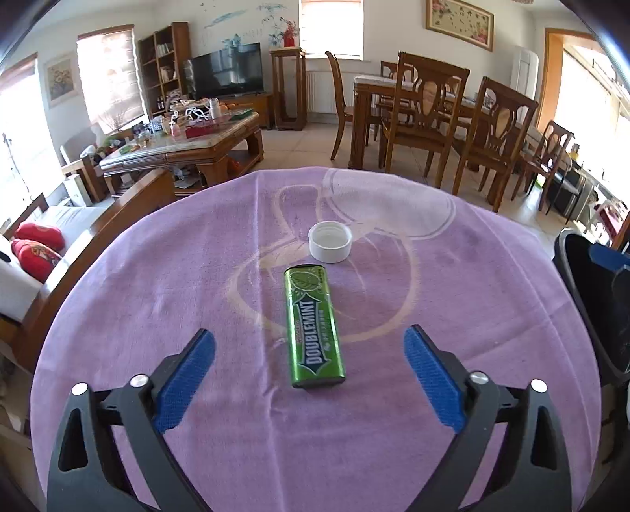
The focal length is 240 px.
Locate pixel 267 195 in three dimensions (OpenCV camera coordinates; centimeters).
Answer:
(-4.9, -7.7, 26.7)

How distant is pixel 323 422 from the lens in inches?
4.62

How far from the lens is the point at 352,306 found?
0.174 m

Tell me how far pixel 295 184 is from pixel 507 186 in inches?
110.30

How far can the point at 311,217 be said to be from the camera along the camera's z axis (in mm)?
242

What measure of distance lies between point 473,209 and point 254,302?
0.272 metres

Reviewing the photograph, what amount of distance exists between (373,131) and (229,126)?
1.647m

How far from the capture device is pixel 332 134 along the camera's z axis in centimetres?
251.7

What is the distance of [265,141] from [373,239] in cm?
258.7

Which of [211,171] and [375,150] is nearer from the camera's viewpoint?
[211,171]

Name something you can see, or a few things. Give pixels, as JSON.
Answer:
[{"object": "black trash bin", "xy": [591, 299]}]

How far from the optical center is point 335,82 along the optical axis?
58.77 inches

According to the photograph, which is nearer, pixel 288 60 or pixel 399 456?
pixel 399 456

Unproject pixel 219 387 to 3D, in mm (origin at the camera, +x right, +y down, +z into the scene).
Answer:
(-57, 79, 131)

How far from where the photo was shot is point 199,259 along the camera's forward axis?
0.207m

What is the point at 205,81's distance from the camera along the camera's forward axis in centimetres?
248.1

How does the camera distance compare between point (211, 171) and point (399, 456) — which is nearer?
point (399, 456)

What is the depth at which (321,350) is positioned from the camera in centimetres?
13.1
